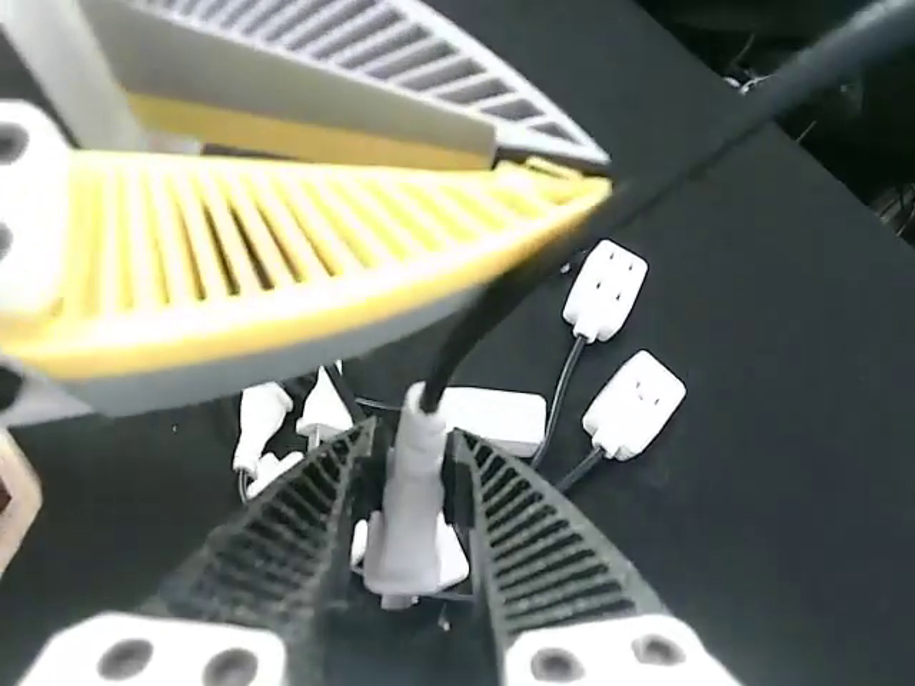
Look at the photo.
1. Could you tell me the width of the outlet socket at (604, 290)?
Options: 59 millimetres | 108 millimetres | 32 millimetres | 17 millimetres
32 millimetres
